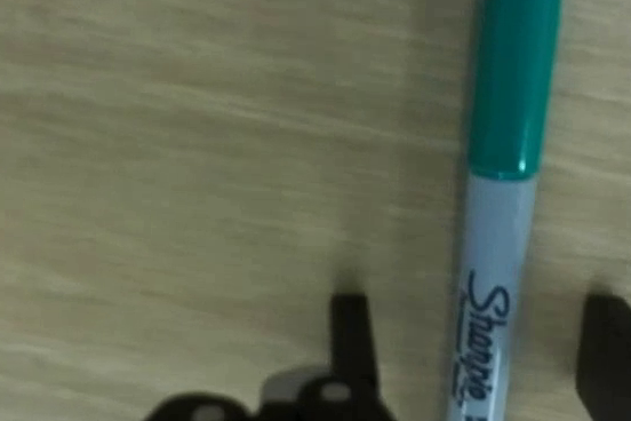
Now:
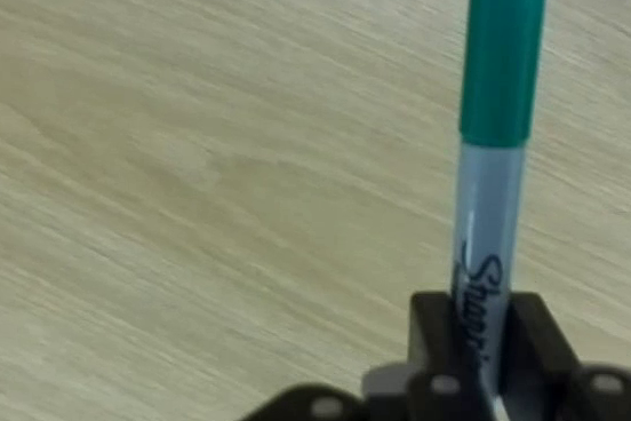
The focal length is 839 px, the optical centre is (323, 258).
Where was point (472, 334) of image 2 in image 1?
on the gripper
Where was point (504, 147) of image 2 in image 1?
moved
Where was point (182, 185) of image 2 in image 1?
out of view
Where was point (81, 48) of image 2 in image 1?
out of view
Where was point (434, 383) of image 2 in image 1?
on the gripper
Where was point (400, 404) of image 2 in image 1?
on the gripper
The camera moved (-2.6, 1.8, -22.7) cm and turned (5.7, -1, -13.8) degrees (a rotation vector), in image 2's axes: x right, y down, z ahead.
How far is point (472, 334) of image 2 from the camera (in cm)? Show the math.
In image 1: it moves with the camera, so can't triangulate
Depth ≈ 16.3 cm
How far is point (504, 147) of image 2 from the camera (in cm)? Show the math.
In image 1: it moved, so can't triangulate
Depth ≈ 15.5 cm
